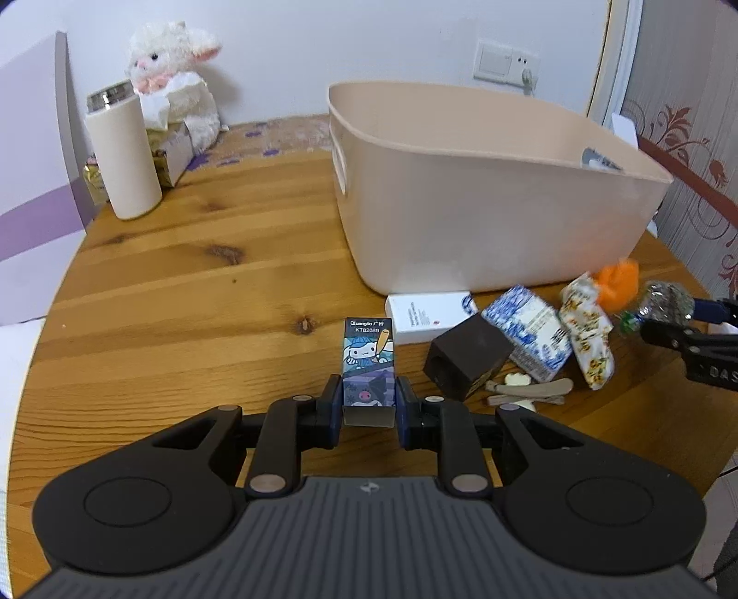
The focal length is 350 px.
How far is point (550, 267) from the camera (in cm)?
23.6
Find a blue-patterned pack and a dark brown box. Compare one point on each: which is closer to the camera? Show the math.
Blue-patterned pack: at (531, 330), depth ~ 20.2 cm
Dark brown box: at (466, 362), depth ~ 17.3 cm
Compare the depths: 17.3 < 20.2
Closer to the camera: dark brown box
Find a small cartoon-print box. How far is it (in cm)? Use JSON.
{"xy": [369, 364], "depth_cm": 14.5}
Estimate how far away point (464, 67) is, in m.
0.56
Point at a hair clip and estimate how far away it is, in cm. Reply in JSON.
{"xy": [531, 392], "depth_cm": 18.5}
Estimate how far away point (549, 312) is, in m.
0.21
